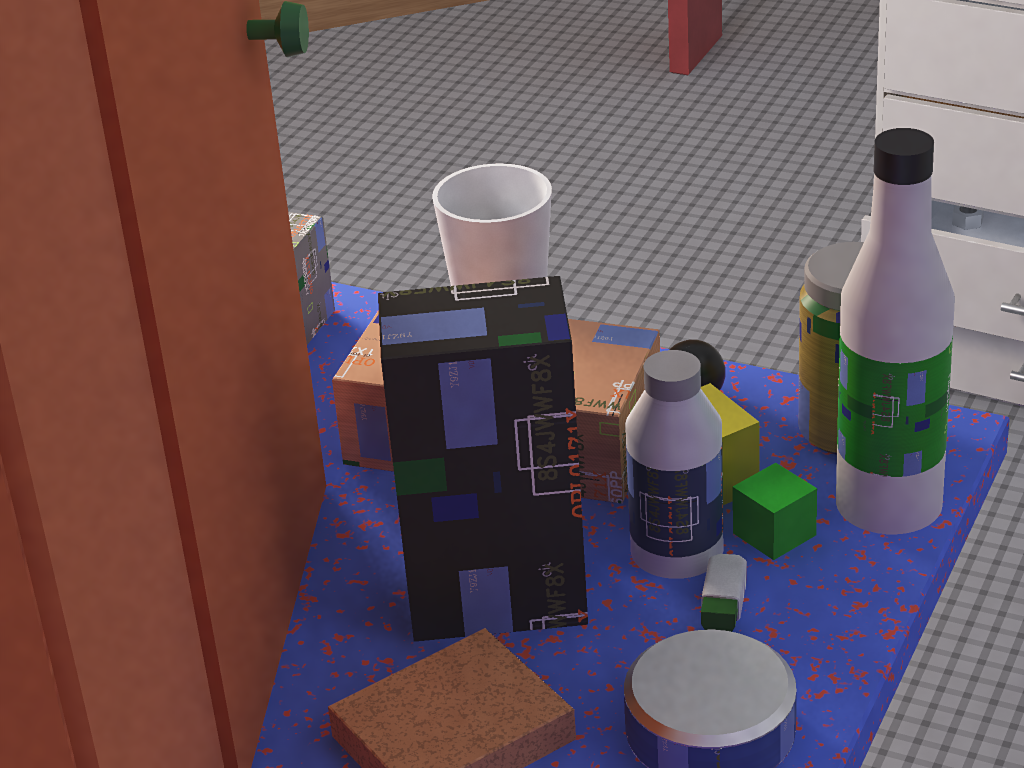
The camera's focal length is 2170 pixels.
the box located at [455, 712] depth (from camera) = 108 centimeters
3D dist the box located at [455, 712] to the spot at [619, 487] = 21 centimeters
the can located at [710, 703] observed depth = 106 centimeters
viewer distance to the bottle located at [674, 470] = 115 centimeters
the spot at [522, 611] distance to camera = 116 centimeters
depth reading for the spot at [609, 361] = 126 centimeters
the spot at [619, 487] distance to camera = 124 centimeters
farther from lens, the spot at [567, 491] or the spot at [471, 160] = the spot at [471, 160]
